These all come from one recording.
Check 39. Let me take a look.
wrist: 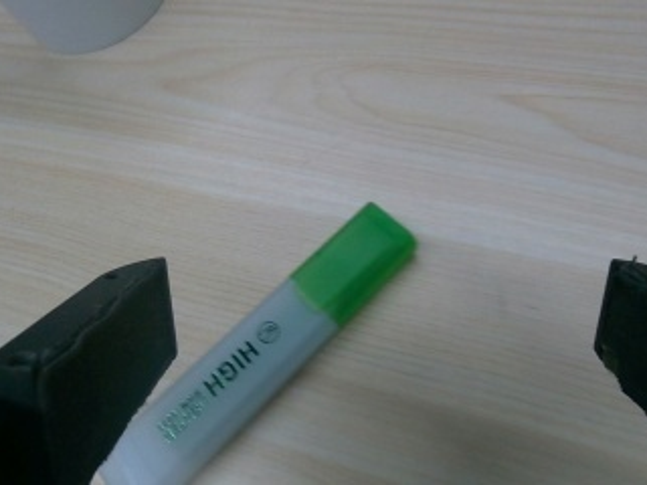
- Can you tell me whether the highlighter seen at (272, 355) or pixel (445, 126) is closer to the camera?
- the highlighter seen at (272, 355)
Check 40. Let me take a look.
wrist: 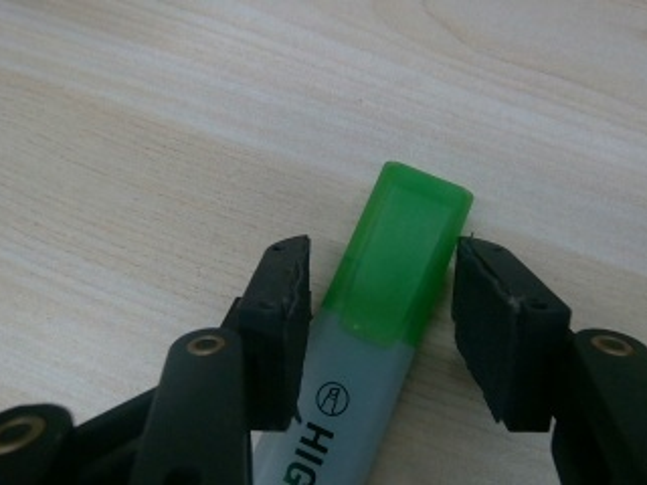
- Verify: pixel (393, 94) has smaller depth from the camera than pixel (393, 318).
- no
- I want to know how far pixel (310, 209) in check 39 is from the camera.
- approximately 17.5 cm
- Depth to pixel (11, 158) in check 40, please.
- approximately 13.3 cm
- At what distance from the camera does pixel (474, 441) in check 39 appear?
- approximately 13.0 cm
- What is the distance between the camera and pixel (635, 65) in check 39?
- approximately 17.4 cm
